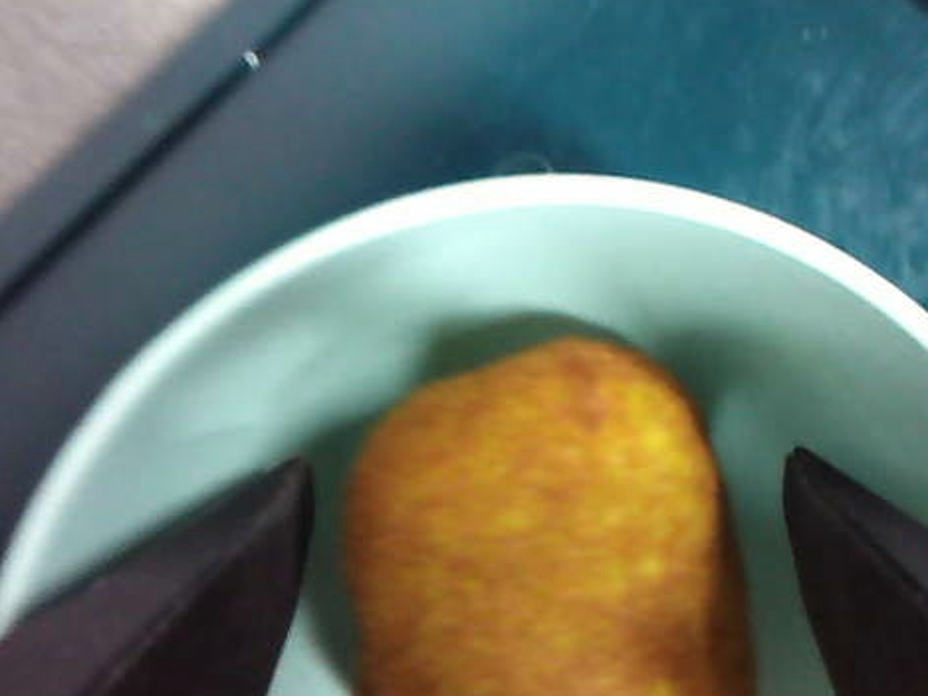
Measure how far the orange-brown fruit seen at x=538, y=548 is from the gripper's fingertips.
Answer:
1.7 centimetres from the fingertips.
